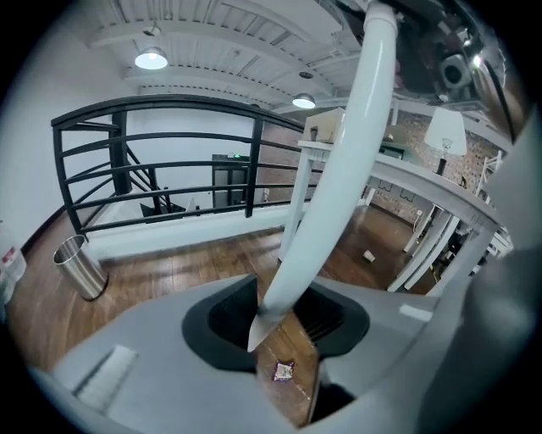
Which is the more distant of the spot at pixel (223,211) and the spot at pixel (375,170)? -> the spot at pixel (223,211)
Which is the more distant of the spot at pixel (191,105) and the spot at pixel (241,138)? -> the spot at pixel (241,138)
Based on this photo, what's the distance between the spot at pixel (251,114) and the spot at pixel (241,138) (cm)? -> 18.5cm
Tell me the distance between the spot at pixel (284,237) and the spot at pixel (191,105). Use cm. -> 98.0cm
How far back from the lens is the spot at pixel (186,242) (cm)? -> 84.6cm
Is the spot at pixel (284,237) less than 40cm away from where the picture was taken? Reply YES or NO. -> NO
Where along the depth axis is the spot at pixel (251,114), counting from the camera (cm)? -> 74.2cm
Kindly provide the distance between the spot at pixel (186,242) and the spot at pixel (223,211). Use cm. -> 37.3cm
